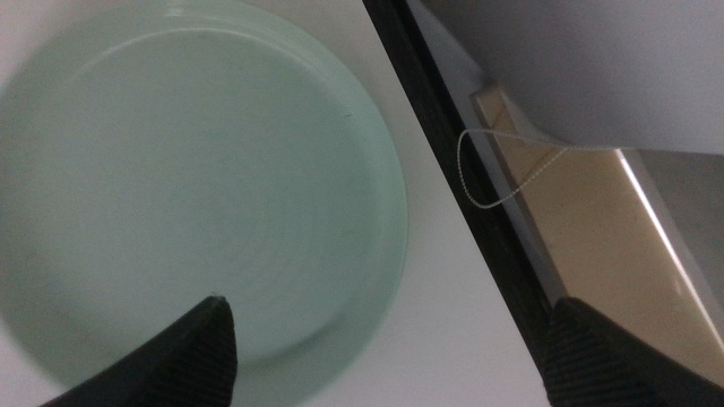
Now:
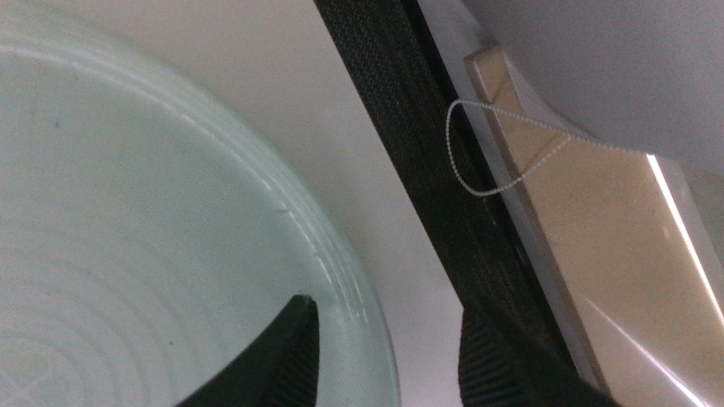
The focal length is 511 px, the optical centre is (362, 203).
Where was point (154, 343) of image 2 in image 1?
[278, 194]
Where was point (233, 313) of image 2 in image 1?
[322, 178]
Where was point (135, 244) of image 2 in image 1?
[272, 135]
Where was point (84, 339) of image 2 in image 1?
[240, 191]
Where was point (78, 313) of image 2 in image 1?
[238, 175]
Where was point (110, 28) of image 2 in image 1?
[269, 20]
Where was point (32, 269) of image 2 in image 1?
[217, 148]
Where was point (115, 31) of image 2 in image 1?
[272, 21]
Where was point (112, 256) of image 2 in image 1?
[260, 141]
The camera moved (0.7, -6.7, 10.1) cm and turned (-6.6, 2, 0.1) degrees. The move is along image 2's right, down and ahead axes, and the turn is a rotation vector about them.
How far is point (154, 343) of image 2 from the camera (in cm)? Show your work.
In image 1: (278, 194)
Lens distortion: small
Without the rotation = (278, 194) rotated by (6.6, -2, -0.1) degrees = (259, 135)
Disparity in y = 135 - 343 = -208 px
Pixels from centre = 135 - 203 = -68 px
Depth = (focal length · move down - pixels from centre · move ahead) / disparity = (511 · (-6.7) - (-68) · 10.1) / (-208) = (-3423.7 - (-686.8)) / (-208) = -2736.9 / (-208) = 13.2 cm
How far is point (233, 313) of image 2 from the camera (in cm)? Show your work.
In image 1: (322, 178)
Lens distortion: small
Without the rotation = (322, 178) rotated by (6.6, -2, -0.1) degrees = (303, 118)
Disparity in y = 118 - 313 = -195 px
Pixels from centre = 118 - 203 = -85 px
Depth = (focal length · move down - pixels from centre · move ahead) / disparity = (511 · (-6.7) - (-85) · 10.1) / (-195) = (-3423.7 - (-858.5)) / (-195) = -2565.2 / (-195) = 13.2 cm
